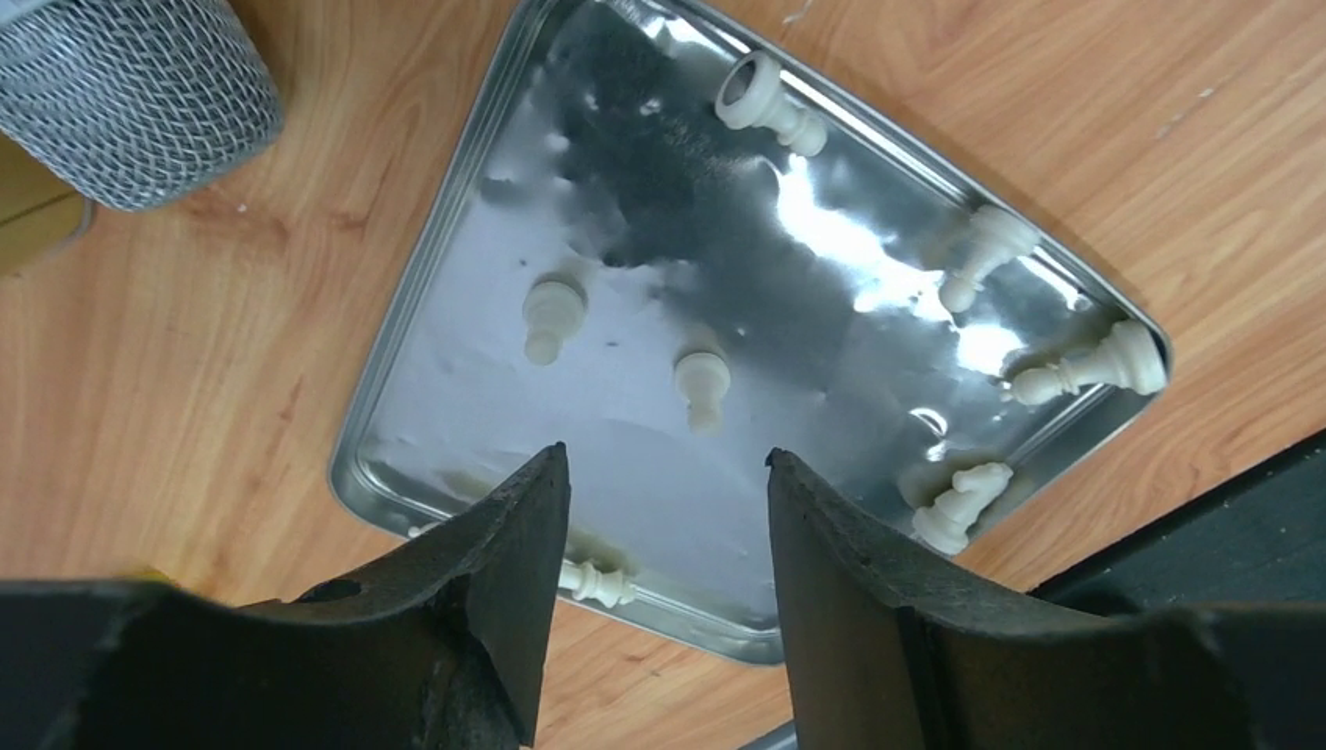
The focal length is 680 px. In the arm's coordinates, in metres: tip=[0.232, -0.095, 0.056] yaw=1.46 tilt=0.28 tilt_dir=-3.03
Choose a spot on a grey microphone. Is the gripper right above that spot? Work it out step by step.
Grey microphone: at (139, 105)
Where the gripper would land: (680, 350)
Gap right in the picture ≈ -0.091 m
Gap up in the picture ≈ 0.072 m
Picture right, in the arm's axes = (cos(yaw), sin(yaw)) = (cos(1.46), sin(1.46)) = (0.111, 0.994)
Picture up, in the arm's axes = (-sin(yaw), cos(yaw)) = (-0.994, 0.111)
Move = gap right × picture right + gap up × picture up = -0.091 × (0.111, 0.994) + 0.072 × (-0.994, 0.111) = (-0.082, -0.082) m
New position = tip + move = (0.232, -0.095) + (-0.082, -0.082) = (0.150, -0.177) m
Length of the move = √((-0.082)² + (-0.082)²) = 0.116 m
Lined up (within 0.02 m)? 0.116 ≥ 0.02, so no
